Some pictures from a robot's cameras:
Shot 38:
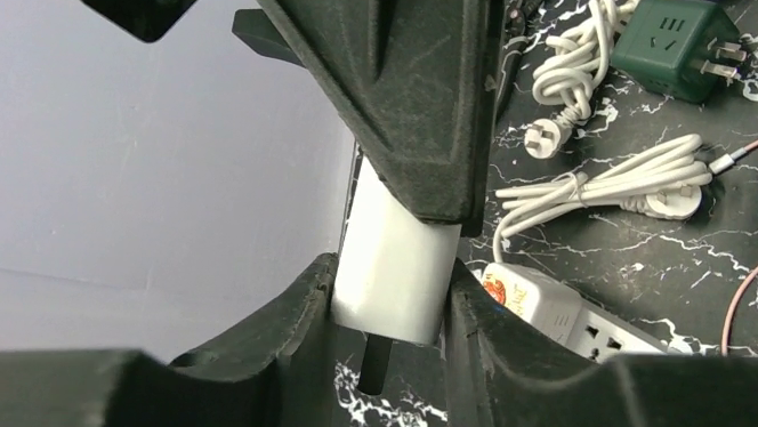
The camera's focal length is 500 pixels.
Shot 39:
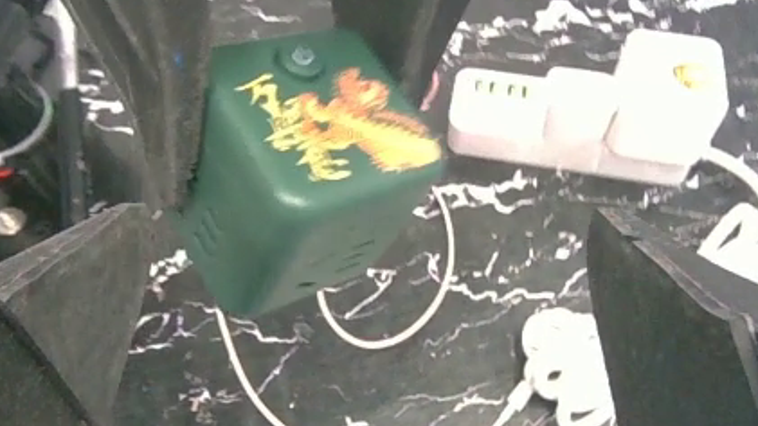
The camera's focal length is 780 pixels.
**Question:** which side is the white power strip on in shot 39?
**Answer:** right

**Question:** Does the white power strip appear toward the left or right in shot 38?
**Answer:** right

